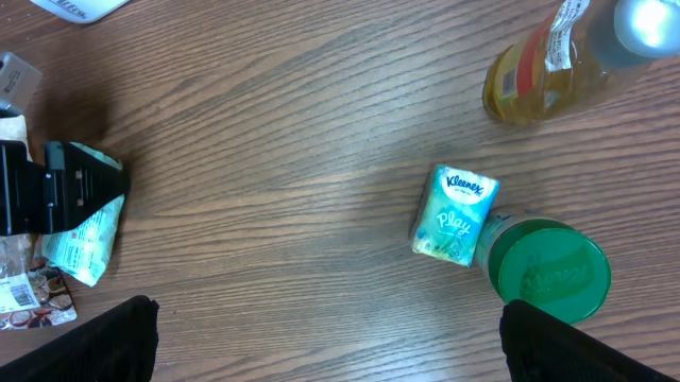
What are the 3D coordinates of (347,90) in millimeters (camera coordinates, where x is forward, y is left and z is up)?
(301, -10, 86)

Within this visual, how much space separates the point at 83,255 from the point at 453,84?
38.2 cm

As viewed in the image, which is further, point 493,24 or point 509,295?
point 493,24

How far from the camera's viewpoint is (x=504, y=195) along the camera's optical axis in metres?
0.289

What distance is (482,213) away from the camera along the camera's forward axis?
267 mm

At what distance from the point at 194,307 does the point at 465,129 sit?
12.36 inches

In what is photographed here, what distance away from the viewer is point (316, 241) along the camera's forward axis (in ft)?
1.058

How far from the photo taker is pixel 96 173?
0.283m

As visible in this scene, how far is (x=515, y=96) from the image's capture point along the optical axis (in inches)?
8.56

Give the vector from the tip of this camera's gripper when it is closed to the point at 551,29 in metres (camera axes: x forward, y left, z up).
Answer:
(0.074, -0.107, 0.114)

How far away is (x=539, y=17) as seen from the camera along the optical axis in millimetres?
268

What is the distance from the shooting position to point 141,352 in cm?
8.8

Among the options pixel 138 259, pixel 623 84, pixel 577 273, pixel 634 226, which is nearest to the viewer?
pixel 623 84

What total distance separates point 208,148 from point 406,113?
0.615ft

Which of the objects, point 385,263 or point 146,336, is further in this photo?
point 385,263

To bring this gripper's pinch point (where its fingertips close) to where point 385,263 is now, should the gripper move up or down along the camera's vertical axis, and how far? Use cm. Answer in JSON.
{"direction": "down", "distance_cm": 3.3}

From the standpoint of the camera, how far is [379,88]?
296 mm

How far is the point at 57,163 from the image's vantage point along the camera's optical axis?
249 mm

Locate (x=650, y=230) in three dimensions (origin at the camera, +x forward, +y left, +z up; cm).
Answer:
(27.2, -25.1, -3.3)

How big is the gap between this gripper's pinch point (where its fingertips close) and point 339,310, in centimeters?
24.6

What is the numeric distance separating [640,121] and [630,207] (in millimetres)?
68

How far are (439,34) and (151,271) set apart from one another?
1.177 ft

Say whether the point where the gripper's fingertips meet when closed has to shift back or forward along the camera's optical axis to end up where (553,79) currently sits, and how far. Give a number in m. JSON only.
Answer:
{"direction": "forward", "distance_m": 0.082}

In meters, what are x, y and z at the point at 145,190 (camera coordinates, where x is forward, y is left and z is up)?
(0.347, 0.195, -0.001)

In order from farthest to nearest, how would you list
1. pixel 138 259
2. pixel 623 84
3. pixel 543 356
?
1. pixel 138 259
2. pixel 623 84
3. pixel 543 356

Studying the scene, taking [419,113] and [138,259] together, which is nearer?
[419,113]

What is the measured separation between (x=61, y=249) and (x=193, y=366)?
17.8 centimetres
